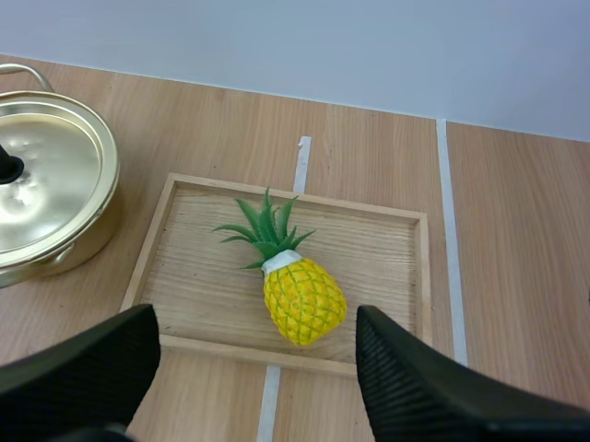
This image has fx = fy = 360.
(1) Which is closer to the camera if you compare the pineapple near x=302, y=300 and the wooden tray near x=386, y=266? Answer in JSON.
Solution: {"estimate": "pineapple"}
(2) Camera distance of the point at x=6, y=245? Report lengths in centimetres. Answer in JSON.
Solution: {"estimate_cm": 26.1}
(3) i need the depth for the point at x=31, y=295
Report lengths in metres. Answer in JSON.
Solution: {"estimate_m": 0.315}
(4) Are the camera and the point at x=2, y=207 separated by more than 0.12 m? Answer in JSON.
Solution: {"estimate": true}
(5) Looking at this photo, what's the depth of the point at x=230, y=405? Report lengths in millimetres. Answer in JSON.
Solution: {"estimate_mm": 288}
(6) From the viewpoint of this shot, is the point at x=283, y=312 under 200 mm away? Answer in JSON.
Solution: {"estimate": false}
